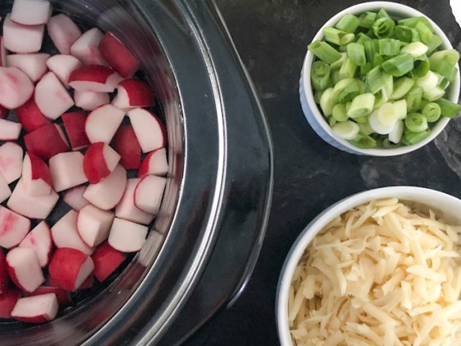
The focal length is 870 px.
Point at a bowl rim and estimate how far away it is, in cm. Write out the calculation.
Pixel: (315, 107)
Opposite edges: (374, 0), (378, 156)
Apparent span = sqrt((378 - 374)^2 + (156 - 0)^2) = 156 px
True span ≈ 8.4 cm
Distance from the camera = focal length * true span / apparent span = 870 * 8.4 / 156 = 46.8 cm
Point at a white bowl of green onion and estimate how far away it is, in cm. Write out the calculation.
Pixel: (380, 79)
Opposite edges: (299, 92), (457, 65)
Apparent span = sqrt((457 - 299)^2 + (92 - 65)^2) = 160 px
True span ≈ 8.5 cm
Distance from the camera = focal length * true span / apparent span = 870 * 8.5 / 160 = 46.2 cm
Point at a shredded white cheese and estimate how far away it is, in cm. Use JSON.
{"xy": [393, 314], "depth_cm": 45.3}
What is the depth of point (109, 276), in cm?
47.0
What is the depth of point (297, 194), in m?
0.503
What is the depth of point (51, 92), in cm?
48.7
